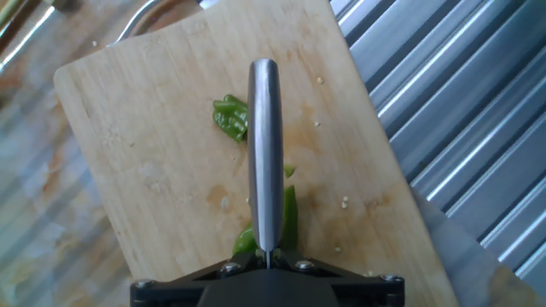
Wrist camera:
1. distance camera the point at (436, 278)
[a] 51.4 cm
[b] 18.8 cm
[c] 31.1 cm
[c]
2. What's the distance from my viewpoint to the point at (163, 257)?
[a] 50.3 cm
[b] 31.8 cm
[b]
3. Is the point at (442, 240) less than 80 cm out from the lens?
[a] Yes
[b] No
[a]
